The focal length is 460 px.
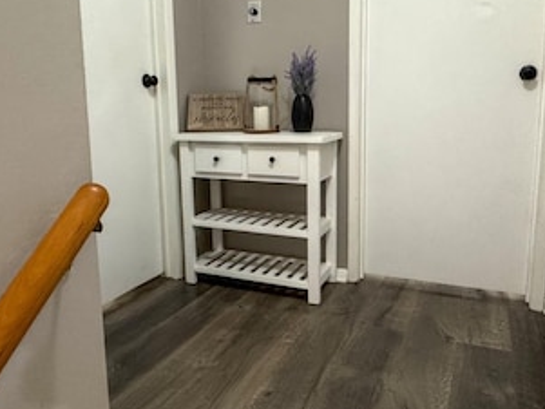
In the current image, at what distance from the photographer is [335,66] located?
6.71 feet

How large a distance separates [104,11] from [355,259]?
1.58m

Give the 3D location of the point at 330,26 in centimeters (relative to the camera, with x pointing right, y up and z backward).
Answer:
(26, 82, -202)

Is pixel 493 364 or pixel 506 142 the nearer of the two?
pixel 493 364

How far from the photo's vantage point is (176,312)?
1.99 m

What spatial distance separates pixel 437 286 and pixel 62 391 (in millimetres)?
1801

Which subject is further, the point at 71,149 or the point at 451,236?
the point at 451,236

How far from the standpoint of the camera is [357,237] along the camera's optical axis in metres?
2.19

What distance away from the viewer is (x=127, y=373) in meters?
1.56

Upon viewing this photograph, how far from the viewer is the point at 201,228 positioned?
95.1 inches

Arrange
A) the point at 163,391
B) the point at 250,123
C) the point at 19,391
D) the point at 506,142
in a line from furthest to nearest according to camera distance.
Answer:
the point at 250,123
the point at 506,142
the point at 163,391
the point at 19,391

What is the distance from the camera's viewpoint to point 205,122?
2.19m

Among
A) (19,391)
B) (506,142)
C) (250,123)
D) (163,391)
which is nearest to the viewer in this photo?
(19,391)

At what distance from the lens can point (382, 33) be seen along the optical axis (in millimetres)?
1989

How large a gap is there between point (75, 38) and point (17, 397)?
0.48 metres

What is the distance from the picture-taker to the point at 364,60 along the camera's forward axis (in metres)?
2.03

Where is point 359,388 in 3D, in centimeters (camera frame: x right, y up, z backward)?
(27, -56, -145)

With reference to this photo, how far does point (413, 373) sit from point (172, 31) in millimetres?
1746

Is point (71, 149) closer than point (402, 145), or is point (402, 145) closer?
point (71, 149)

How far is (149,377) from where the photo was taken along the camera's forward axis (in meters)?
1.54

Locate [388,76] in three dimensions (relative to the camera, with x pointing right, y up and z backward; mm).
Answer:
(517, 581, -2016)

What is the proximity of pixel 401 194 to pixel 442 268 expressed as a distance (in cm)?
39

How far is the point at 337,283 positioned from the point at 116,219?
1.07 m
